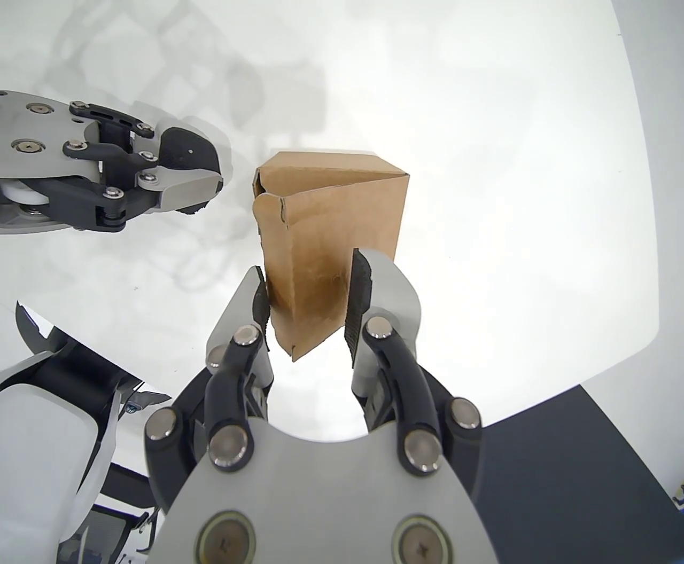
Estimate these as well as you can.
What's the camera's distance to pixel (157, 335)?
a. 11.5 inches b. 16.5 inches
a

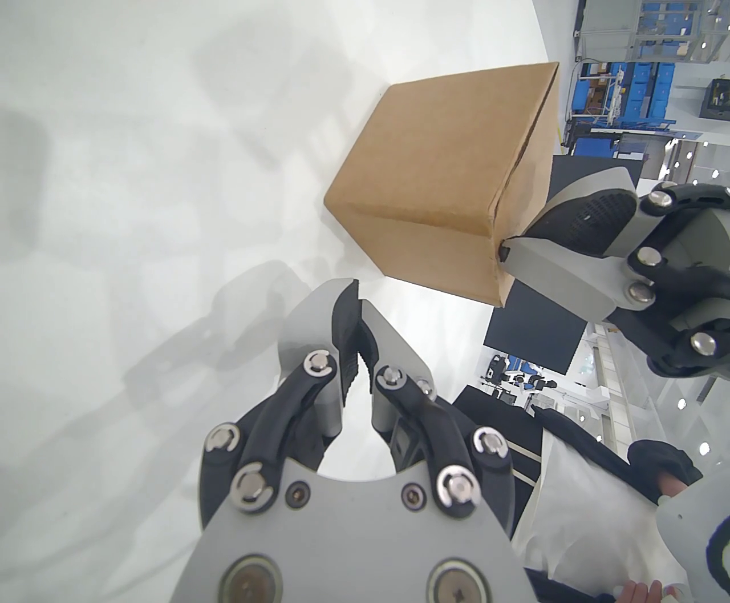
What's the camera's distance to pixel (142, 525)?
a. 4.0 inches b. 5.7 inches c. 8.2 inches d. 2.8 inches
a

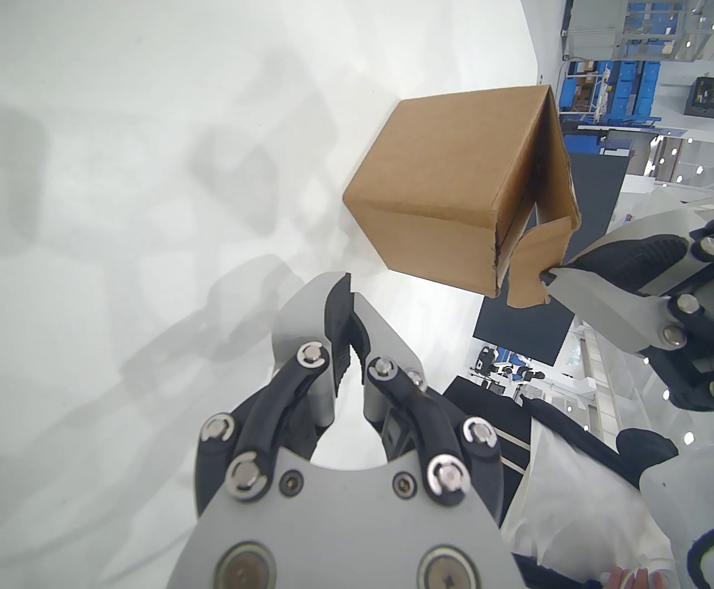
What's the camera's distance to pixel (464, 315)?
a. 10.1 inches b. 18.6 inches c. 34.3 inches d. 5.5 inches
b

